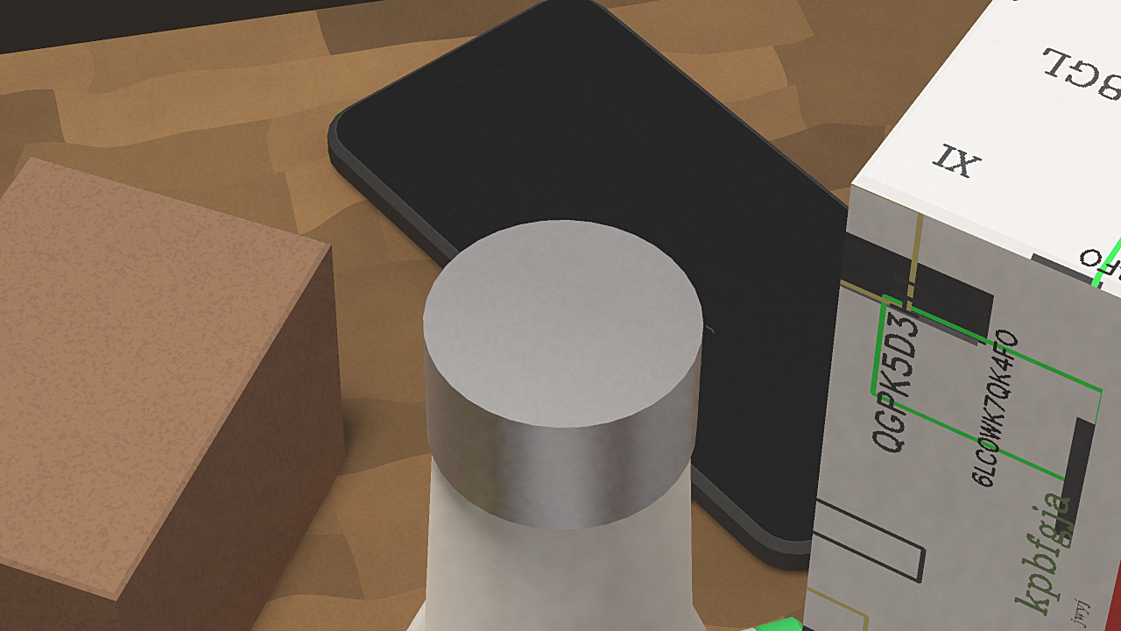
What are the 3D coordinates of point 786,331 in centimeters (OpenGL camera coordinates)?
(4.5, -0.3, -63.8)

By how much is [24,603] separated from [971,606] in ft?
0.82

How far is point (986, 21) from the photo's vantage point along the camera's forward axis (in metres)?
0.31

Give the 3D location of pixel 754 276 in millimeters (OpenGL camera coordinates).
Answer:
(40, 8, -648)

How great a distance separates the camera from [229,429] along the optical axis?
55.3 centimetres

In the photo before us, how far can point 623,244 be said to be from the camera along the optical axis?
34.7cm

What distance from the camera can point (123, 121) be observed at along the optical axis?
689 mm

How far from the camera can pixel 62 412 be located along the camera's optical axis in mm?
549

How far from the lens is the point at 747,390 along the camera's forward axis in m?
0.63

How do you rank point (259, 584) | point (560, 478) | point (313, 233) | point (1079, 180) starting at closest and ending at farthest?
point (1079, 180) < point (560, 478) < point (259, 584) < point (313, 233)

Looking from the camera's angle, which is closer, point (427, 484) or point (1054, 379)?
point (1054, 379)

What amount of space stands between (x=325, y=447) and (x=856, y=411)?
1.001ft

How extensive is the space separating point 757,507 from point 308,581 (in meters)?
0.09

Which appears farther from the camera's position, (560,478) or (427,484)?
(427,484)

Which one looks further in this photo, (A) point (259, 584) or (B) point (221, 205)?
(B) point (221, 205)

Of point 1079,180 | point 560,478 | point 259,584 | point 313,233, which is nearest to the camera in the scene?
point 1079,180

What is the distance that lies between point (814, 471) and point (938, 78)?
1.044 ft

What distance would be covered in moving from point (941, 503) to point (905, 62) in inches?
15.65

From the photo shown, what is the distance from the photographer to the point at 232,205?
2.205 ft

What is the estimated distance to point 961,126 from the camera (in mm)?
296

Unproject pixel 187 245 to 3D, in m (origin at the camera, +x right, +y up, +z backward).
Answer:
(-0.068, 0.013, -0.576)

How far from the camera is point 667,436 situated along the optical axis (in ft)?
1.11

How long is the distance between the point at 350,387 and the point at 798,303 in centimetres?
9.2
